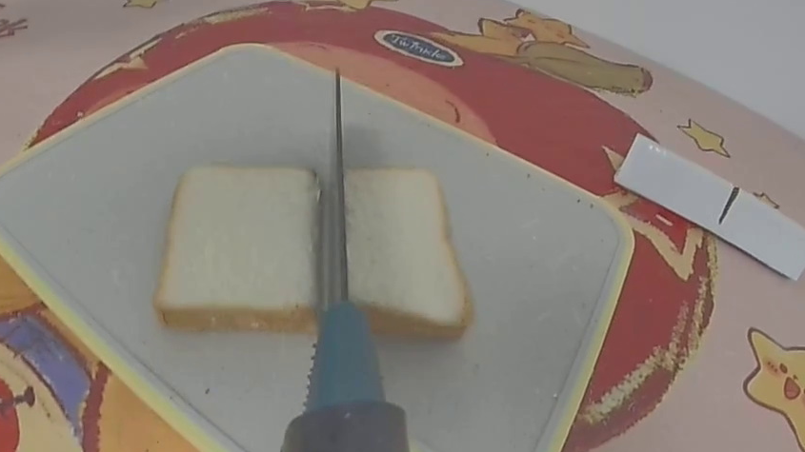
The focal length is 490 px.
Q1. Of the two upright gridlines in a rule-of-thirds overlay, which one, left or right, is more distant from the grey cutting board at (79, 212)?
A1. right

Q2. Is the horizontal gap from the grey cutting board at (79, 212) to the left edge bigger than half the image width?
A2. no

